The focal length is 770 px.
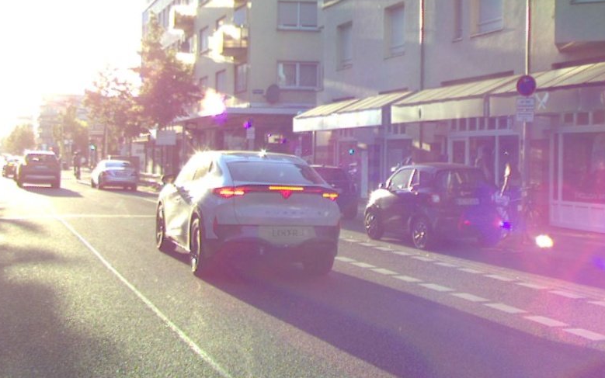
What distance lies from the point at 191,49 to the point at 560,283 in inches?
1698

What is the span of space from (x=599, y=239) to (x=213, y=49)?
3326 cm

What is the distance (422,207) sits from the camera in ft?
46.2

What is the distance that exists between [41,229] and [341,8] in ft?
53.1

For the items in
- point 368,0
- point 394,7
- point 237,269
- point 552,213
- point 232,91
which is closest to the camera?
point 237,269

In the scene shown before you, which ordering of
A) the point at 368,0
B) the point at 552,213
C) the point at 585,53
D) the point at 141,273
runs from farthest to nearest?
the point at 368,0
the point at 552,213
the point at 585,53
the point at 141,273

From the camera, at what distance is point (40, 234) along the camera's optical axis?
50.8ft

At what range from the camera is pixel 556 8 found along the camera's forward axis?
17730mm

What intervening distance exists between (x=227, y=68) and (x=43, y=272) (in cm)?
3385

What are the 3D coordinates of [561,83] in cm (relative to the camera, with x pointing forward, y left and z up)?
(1576, -536, 211)

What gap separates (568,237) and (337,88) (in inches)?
559

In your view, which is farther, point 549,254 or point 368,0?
point 368,0

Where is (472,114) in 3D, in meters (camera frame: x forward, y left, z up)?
(18.48, -4.10, 1.75)

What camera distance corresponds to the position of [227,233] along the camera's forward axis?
8.83 meters

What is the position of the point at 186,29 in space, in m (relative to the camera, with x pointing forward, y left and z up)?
(50.91, 7.64, 10.27)

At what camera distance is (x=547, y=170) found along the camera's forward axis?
59.7ft

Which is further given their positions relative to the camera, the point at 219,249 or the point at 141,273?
the point at 141,273

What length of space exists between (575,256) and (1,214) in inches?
570

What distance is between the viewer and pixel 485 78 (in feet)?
67.3

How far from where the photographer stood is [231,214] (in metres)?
8.75

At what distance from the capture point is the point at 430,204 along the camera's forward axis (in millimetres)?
13880

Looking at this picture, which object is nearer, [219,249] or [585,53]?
[219,249]

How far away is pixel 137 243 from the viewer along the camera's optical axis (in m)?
13.8
